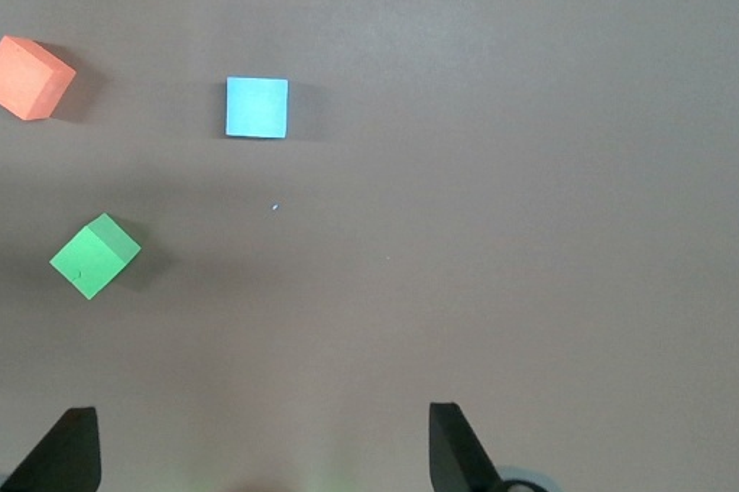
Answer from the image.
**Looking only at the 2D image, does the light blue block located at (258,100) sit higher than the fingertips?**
yes

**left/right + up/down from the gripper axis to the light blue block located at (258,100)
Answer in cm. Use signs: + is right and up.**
[-2.9, 12.3]

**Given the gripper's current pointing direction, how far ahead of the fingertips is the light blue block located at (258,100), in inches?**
16.5

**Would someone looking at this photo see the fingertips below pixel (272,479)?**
no

